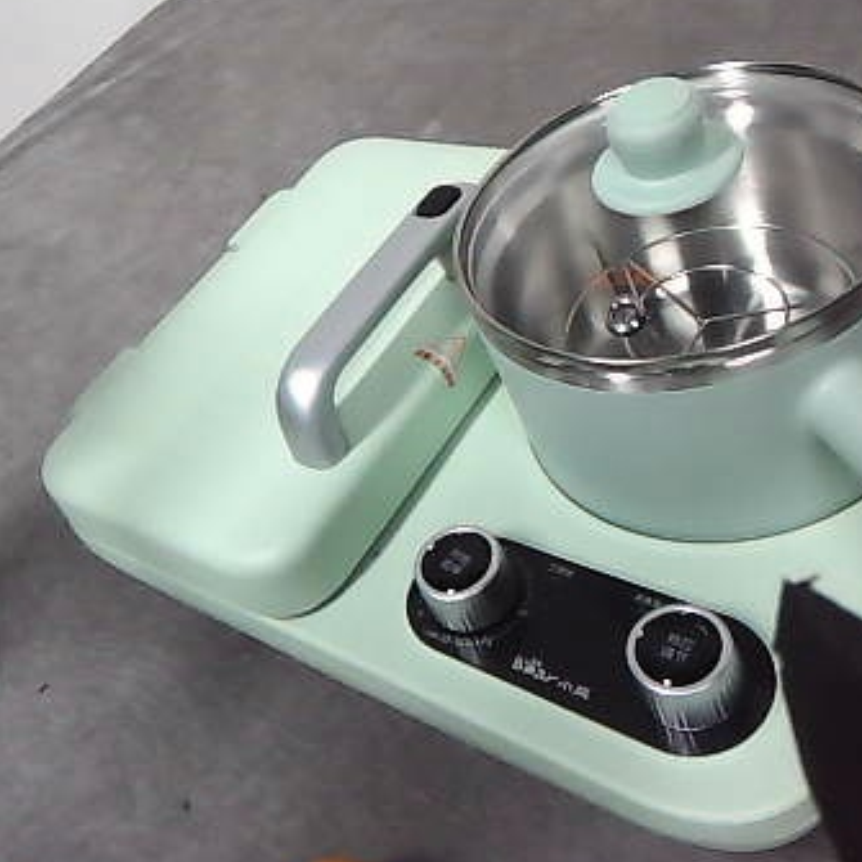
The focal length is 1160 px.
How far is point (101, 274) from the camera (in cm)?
78.9
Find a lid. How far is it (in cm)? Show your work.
Position in the image: (703, 222)
Edge pixels: (642, 80), (744, 363)
Size in pixels = sqrt((744 - 642)**2 + (363 - 80)**2) = 301 px
Actual size ~ 9.7 cm
Distance = focal length * actual size / size in pixels = 1160 * 9.7 / 301 = 37.4 cm
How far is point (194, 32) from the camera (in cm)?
103.7
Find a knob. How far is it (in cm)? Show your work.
Position in the image: (680, 647)
Edge pixels: (642, 688), (732, 643)
Size in pixels = sqrt((732 - 642)**2 + (688 - 643)**2) = 101 px
Actual size ~ 3.0 cm
Distance = focal length * actual size / size in pixels = 1160 * 3.0 / 101 = 34.5 cm
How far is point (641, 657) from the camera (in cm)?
36.2
